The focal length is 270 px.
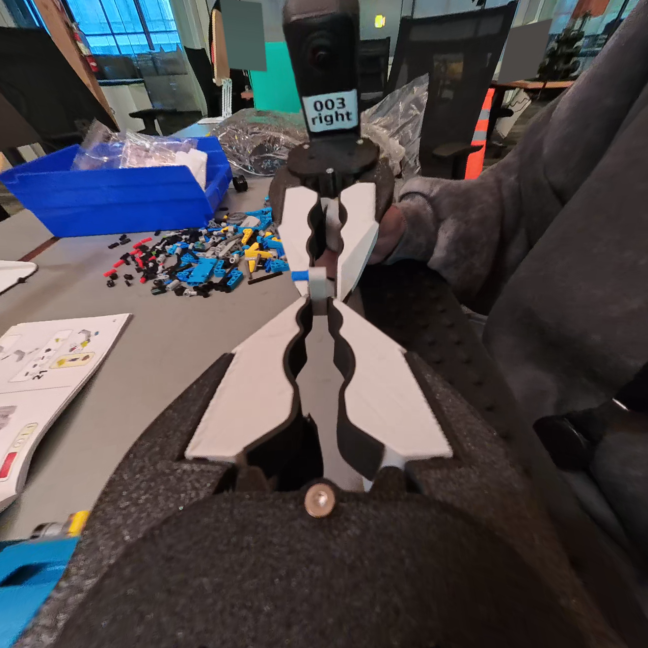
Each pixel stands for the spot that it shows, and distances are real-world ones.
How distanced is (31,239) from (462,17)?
1457 mm

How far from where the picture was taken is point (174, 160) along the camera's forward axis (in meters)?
0.47

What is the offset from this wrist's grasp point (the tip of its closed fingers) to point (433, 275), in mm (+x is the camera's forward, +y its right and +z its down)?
(171, 130, -44)

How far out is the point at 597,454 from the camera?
0.17 metres

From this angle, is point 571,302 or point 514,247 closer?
point 571,302

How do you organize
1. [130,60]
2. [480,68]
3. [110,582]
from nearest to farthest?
[110,582]
[480,68]
[130,60]

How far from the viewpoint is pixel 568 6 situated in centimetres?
374.7

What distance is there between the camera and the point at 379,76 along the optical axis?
265.5 cm

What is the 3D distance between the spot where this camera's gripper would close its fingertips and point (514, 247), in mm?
280

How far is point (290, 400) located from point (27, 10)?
6.88 metres

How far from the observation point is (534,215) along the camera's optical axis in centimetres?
28.2

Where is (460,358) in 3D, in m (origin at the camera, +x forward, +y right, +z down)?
(0.231, 0.116, 0.029)

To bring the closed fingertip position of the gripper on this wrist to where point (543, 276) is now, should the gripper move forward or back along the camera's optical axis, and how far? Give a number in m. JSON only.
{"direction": "forward", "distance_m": 0.068}

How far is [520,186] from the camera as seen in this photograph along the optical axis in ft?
0.95

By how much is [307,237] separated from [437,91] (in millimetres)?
1335

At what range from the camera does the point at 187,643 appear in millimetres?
37

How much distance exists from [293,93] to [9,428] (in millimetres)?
1406

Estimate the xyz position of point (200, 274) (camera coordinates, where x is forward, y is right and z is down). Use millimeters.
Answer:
(363, -165, -66)

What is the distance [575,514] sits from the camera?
0.492 feet

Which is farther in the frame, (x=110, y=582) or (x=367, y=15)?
(x=367, y=15)

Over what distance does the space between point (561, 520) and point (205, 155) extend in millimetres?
628

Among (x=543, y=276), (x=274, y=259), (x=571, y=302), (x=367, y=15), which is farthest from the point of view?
(x=367, y=15)

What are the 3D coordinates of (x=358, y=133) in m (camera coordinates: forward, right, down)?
(0.225, 0.029, -0.158)

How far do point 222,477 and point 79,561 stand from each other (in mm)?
25

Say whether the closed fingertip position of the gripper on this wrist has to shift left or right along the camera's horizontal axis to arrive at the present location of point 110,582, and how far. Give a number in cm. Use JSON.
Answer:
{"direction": "left", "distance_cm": 3.3}

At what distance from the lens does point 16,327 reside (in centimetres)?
30.6
